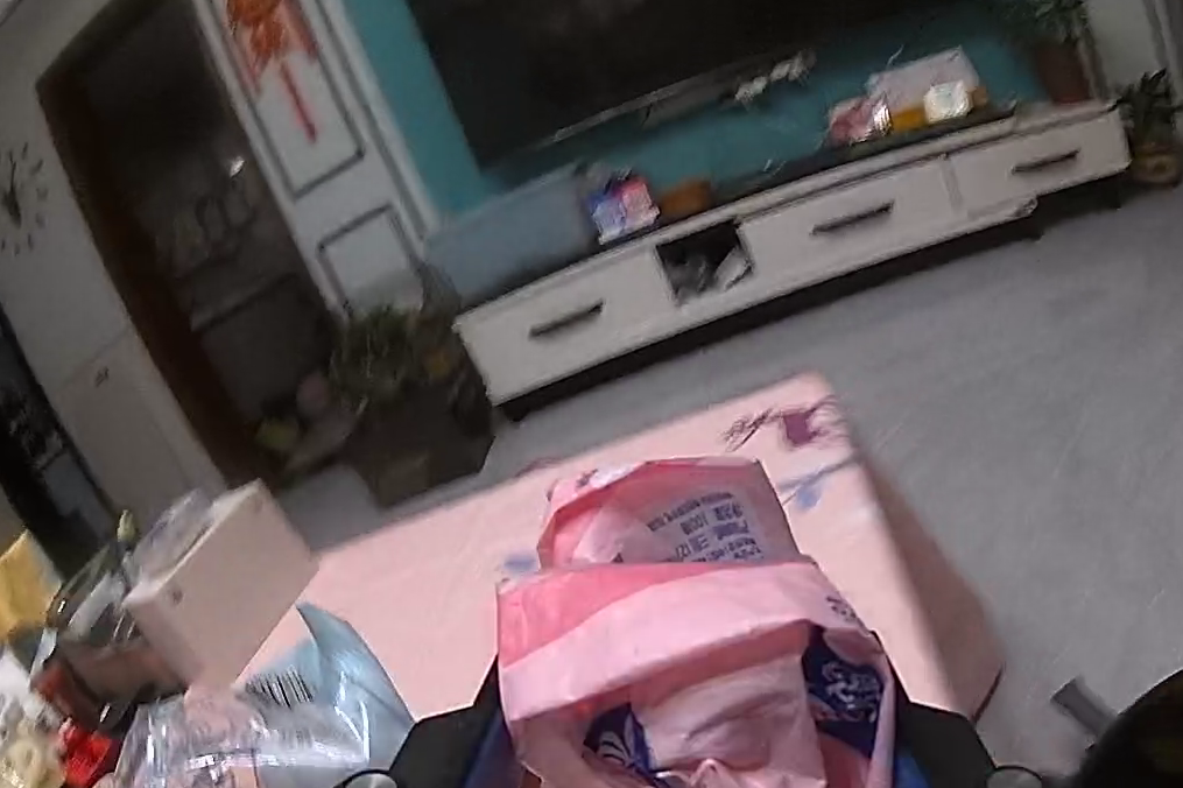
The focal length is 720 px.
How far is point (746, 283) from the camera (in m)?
1.903
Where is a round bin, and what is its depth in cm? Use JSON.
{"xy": [1182, 762], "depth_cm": 25.0}
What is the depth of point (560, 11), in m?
1.738
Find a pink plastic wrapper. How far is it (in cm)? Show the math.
Pixel: (696, 694)
Endpoints: (506, 713), (879, 644)
Apparent span = √((879 − 506)² + (713 − 644)²) = 379 px
Physical span ≈ 5.5 cm
Depth = focal length × physical span ÷ apparent span = 720 × 5.5 ÷ 379 = 10.4 cm
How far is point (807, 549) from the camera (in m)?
0.433
